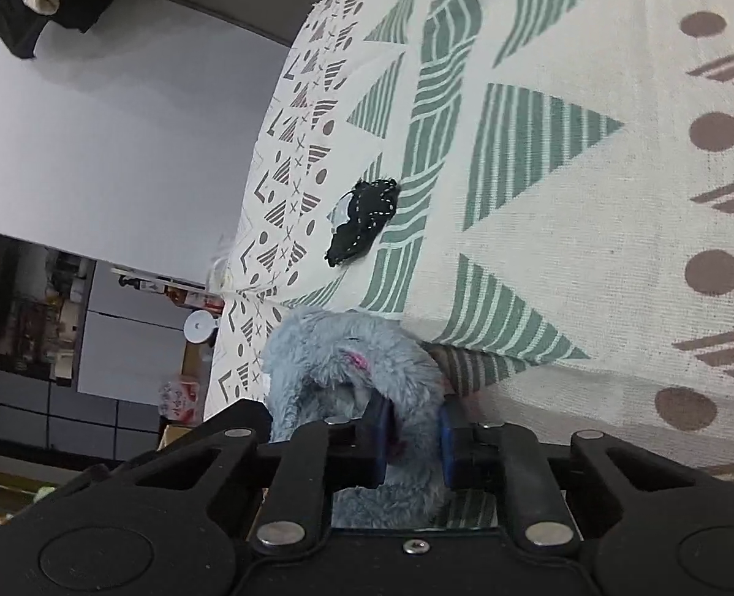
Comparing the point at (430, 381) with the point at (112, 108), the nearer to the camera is the point at (430, 381).
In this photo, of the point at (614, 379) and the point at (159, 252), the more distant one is the point at (159, 252).
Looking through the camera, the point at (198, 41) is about 1.344 m away.
